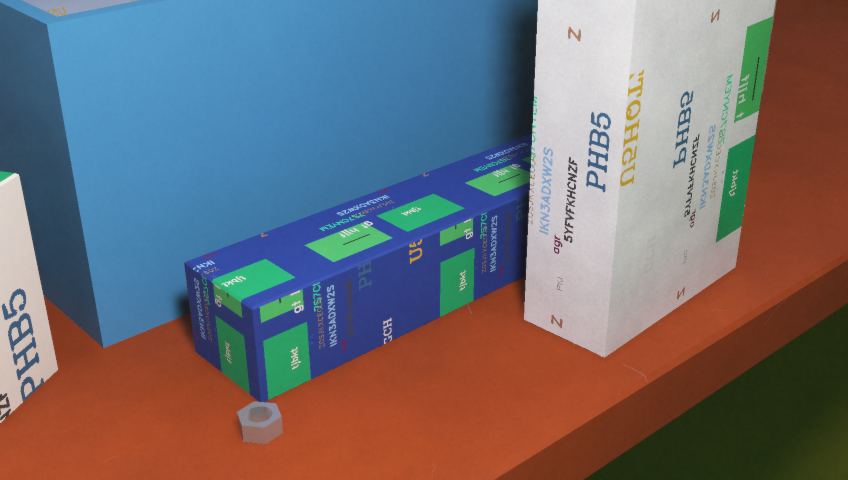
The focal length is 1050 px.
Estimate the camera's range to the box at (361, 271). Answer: 36.2 centimetres
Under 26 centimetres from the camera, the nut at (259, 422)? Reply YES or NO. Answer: NO
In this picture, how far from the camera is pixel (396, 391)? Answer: 35.9 centimetres
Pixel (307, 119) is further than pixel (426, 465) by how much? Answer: 8.6 centimetres
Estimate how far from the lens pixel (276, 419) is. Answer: 33.4 centimetres
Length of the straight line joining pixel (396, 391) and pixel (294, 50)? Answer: 13.4 centimetres
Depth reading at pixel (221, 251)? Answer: 36.8 centimetres
